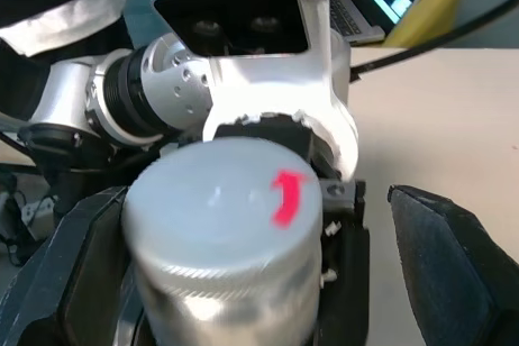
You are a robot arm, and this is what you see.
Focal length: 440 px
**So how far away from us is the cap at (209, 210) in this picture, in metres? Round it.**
roughly 0.11 m

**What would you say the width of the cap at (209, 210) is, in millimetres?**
roughly 51 mm

